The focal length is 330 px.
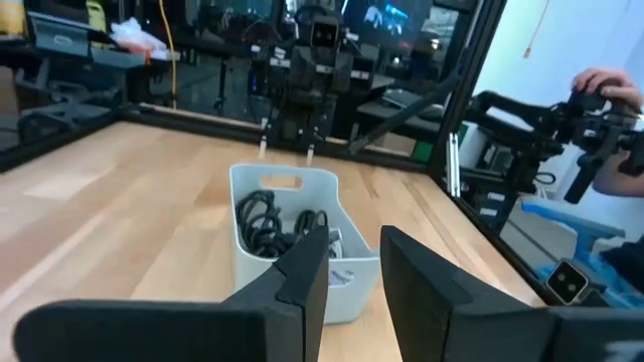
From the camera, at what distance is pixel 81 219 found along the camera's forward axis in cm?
37.6

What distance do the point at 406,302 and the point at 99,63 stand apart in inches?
81.56

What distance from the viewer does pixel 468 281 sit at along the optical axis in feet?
0.219

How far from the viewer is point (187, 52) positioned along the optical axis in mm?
3031

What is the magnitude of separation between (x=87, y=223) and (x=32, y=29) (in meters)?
1.946

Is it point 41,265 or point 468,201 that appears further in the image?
point 468,201

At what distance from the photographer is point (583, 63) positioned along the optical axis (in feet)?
8.145

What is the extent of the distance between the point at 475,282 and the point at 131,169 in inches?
22.18

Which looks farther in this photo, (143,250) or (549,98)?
(549,98)

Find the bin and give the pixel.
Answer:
[292, 236]

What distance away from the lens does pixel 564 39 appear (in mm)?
2481

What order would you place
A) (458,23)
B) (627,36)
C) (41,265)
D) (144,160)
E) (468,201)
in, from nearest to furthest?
(41,265) < (144,160) < (468,201) < (627,36) < (458,23)

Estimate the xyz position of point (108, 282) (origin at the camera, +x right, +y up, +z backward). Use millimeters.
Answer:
(-204, -92, -303)

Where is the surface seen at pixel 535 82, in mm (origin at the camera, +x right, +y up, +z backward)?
(1711, 822, -2615)

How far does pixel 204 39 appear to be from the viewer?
9.903 feet

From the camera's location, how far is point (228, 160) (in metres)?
0.634

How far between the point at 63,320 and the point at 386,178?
2.292 ft

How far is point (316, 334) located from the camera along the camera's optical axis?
0.077 m
